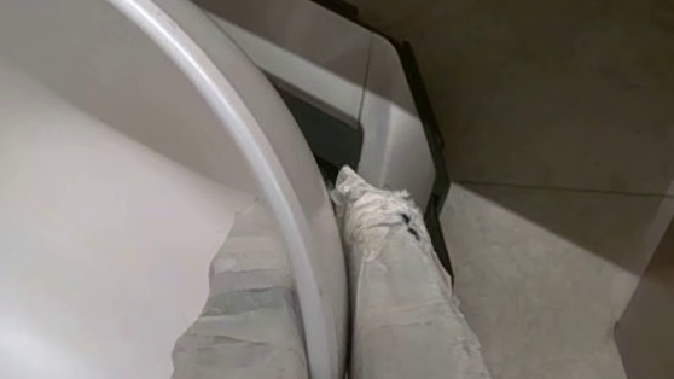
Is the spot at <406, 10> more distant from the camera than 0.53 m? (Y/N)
Y
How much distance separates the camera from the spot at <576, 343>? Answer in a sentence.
The camera is 1.084 m from the spot at <576, 343>.
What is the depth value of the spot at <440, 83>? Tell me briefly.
Looks like 1.073 m.
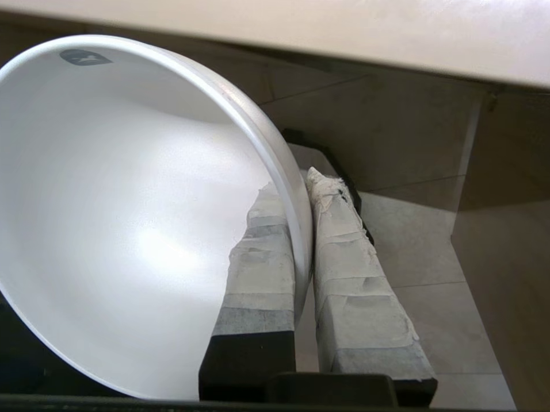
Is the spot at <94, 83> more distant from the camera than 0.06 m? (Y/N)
Y
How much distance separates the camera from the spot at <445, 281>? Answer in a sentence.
The camera is 1.141 m from the spot at <445, 281>.
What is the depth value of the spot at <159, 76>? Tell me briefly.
Looks like 0.129 m.
